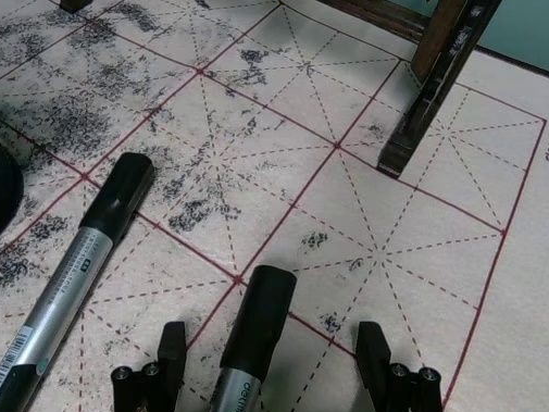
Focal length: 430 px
So how far is the spot at pixel (14, 128) from the spot at pixel (274, 348)? Measure in millimeters. approx. 188 mm
The spot at pixel (362, 92) to the spot at pixel (7, 184), how far? Measure in millimeters. approx. 208 mm
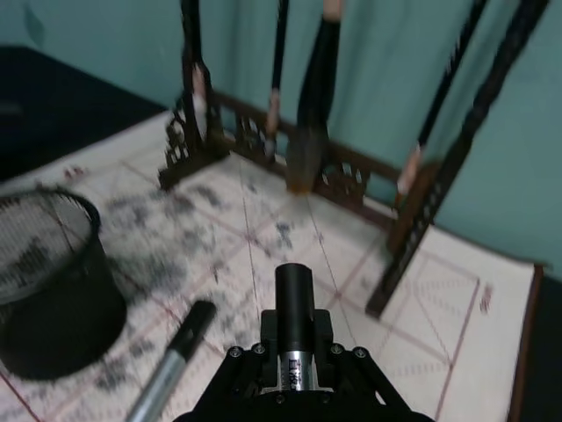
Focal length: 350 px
So how far is the black marker at (293, 295) from the spot at pixel (269, 281)? Measure in millimeters. approx. 138 mm
The spot at pixel (263, 250) to the spot at pixel (254, 271), how far? Measure in millimeters. approx. 26 mm
